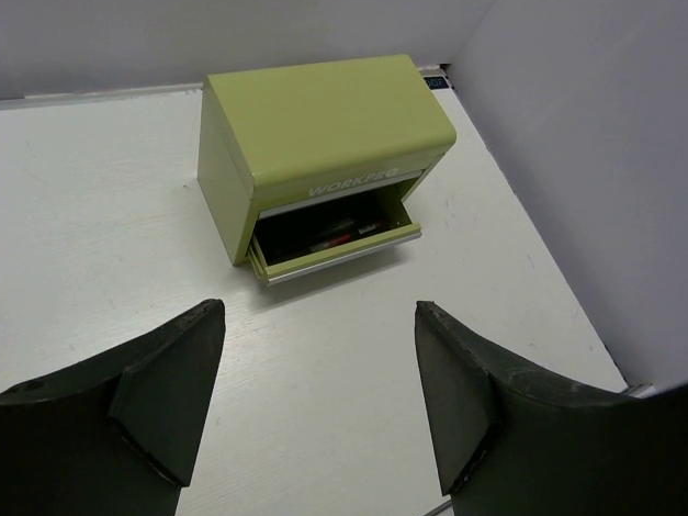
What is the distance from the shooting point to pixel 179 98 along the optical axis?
0.675m

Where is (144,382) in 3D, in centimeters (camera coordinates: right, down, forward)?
(-4.1, 2.6, 8.7)

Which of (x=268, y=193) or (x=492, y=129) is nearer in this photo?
(x=268, y=193)

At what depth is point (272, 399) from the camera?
54.1 centimetres

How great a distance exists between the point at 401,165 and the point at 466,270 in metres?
0.268

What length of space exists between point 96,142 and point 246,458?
0.476 m

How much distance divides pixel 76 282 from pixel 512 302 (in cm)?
65.1

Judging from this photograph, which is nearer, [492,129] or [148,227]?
[148,227]

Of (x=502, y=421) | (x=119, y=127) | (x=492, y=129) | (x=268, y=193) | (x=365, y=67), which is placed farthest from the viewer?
(x=492, y=129)

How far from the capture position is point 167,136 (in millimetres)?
640

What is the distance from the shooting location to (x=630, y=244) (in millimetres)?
724

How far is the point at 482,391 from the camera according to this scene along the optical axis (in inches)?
3.18

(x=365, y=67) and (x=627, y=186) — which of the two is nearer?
(x=365, y=67)

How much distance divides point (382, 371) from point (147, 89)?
56.0cm

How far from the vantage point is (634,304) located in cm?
74.0

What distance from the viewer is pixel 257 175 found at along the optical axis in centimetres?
42.1

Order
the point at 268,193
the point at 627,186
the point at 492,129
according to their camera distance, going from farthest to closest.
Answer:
the point at 492,129 > the point at 627,186 > the point at 268,193

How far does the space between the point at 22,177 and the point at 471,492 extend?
25.87 inches

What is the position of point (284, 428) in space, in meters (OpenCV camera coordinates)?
(-0.074, 0.212, 0.531)

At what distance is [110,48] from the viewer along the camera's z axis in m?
0.588

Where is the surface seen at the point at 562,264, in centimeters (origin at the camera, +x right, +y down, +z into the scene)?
(41.7, 1.2, 83.0)

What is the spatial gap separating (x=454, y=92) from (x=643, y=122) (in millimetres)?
384

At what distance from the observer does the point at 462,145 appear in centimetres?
84.9
